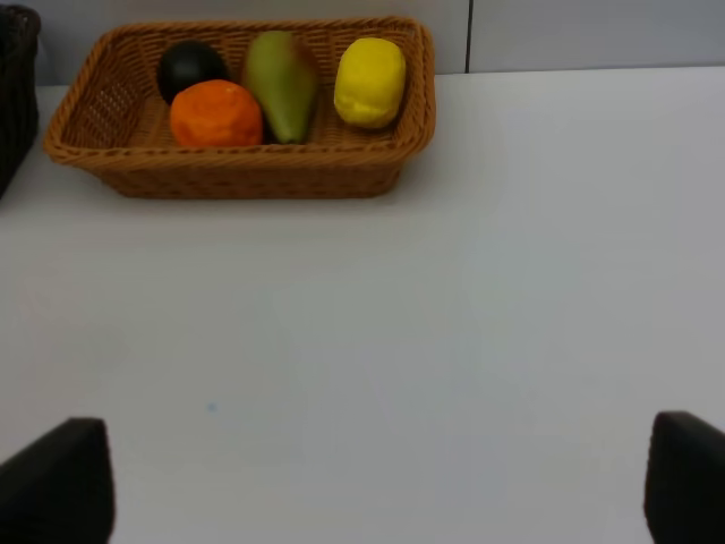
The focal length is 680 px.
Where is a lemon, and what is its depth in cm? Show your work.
Position in the image: (370, 74)
Endpoints: (363, 127), (377, 39)
Apparent size = sqrt((377 - 363)**2 + (127 - 39)**2) = 89 px
Actual size ~ 7.6 cm
Depth = focal length * actual size / apparent size = 680 * 7.6 / 89 = 58.1 cm
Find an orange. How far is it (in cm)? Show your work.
Position in the image: (218, 113)
Endpoints: (171, 112), (261, 112)
Apparent size = 261 - 171 = 90 px
Actual size ~ 7.1 cm
Depth = focal length * actual size / apparent size = 680 * 7.1 / 90 = 53.6 cm
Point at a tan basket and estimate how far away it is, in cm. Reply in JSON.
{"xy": [109, 127], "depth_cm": 58.8}
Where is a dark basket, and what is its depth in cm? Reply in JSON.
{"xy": [20, 22], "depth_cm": 57.8}
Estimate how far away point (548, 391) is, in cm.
42.7
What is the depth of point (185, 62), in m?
0.581
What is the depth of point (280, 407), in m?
0.429
